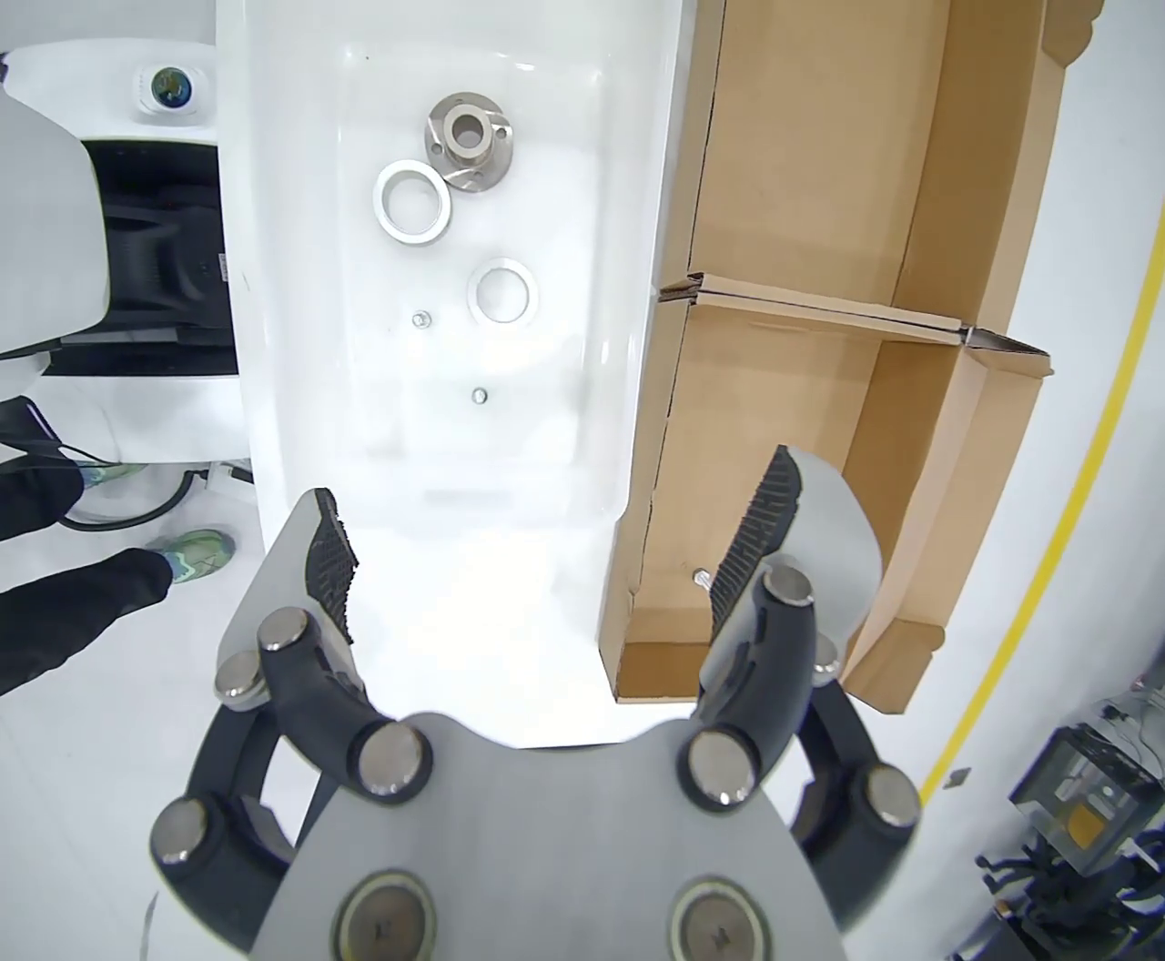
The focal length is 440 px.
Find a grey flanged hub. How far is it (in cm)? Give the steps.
Location: (468, 139)
Edges: (425, 142), (512, 142)
Size in the image = 512 - 425 = 87 px
Real size ≈ 5.4 cm
Distance = focal length × real size / size in the image = 440 × 5.4 / 87 = 27.3 cm
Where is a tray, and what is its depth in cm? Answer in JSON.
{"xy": [291, 364], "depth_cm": 30.6}
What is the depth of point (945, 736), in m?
1.66
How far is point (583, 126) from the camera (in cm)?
28.5
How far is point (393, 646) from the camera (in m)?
0.40
